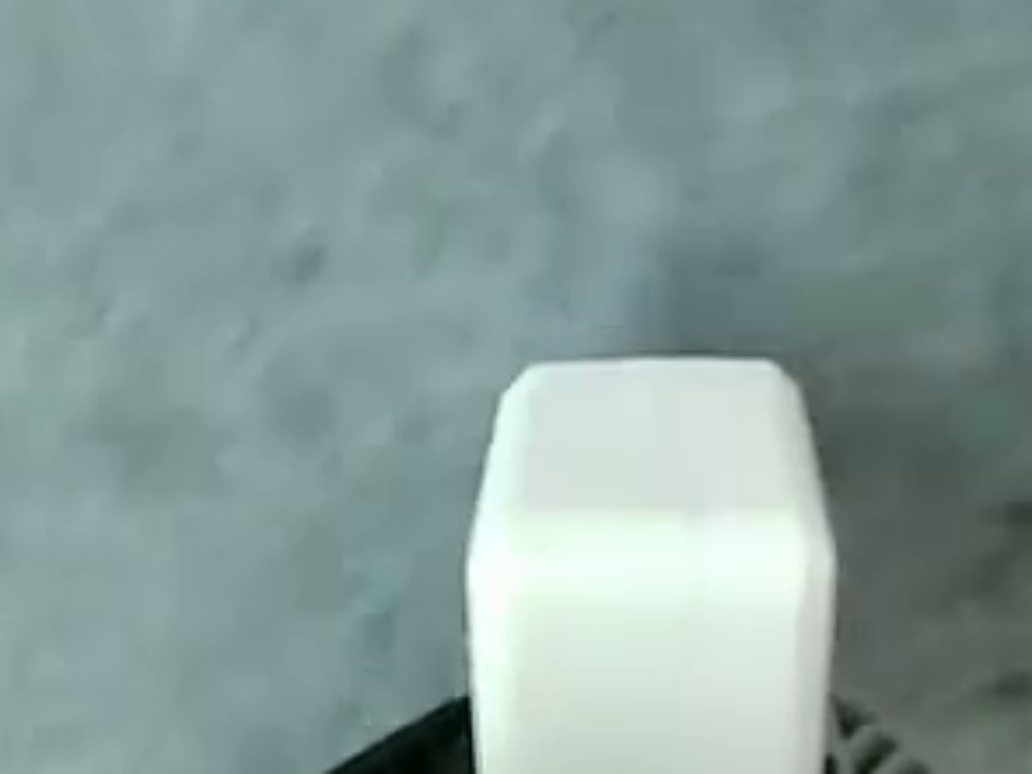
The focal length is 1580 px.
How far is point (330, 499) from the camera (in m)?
0.12
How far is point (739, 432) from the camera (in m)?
0.10
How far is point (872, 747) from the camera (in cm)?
11.4
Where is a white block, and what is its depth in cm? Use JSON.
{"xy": [648, 555], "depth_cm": 9.2}
